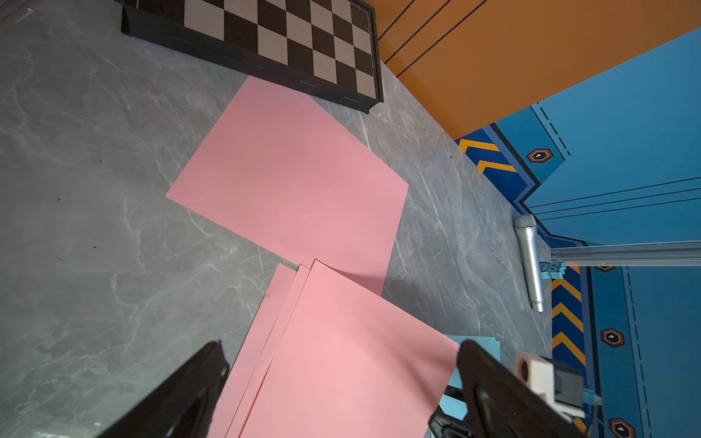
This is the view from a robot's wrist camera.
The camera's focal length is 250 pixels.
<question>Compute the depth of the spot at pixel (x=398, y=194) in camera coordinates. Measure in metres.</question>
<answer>Around 0.427 m</answer>
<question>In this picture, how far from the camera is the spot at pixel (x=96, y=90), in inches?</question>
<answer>Around 8.8 in</answer>
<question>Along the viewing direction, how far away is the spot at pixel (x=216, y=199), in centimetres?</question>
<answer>Around 26.6 cm</answer>
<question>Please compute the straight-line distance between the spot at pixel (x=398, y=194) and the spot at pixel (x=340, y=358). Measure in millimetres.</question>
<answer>Around 255 mm</answer>
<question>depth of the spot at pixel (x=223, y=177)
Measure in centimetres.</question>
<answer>Around 27.3 cm</answer>
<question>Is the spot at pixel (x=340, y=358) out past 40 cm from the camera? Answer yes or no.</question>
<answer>No</answer>
